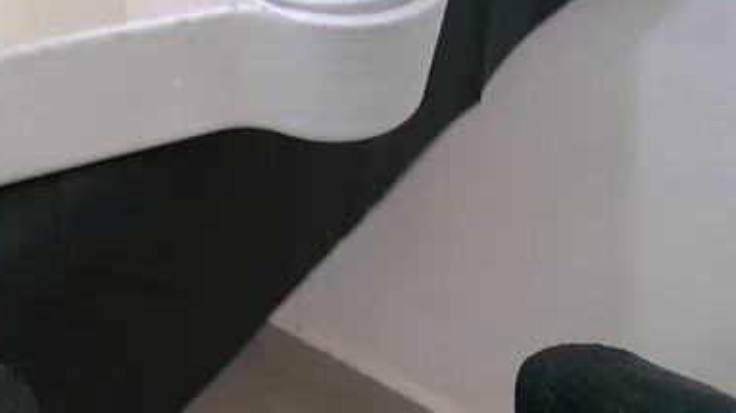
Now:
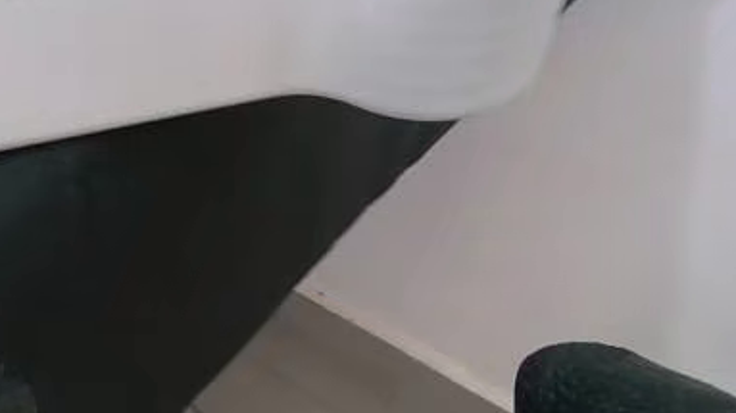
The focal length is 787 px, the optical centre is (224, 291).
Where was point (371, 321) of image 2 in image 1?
[348, 354]
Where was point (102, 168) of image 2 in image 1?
[83, 199]
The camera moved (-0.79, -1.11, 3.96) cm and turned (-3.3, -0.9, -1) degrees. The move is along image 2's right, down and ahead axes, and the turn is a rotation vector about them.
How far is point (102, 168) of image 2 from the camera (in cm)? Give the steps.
In image 1: (83, 199)
Lens distortion: small
With the camera's turn undone = (83, 199) rotated by (3.3, 0.9, 1) degrees = (97, 151)
Shift in y = 151 − 168 = -17 px
Pixels from centre = 151 − 291 = -140 px
Depth = (focal length × move down − pixels from centre × move ahead) ÷ shift = (787 × (-1.11) − (-140) × 3.96) ÷ (-17) = (-873.57 − (-554.4)) ÷ (-17) = -319.17 ÷ (-17) = 18.8 cm
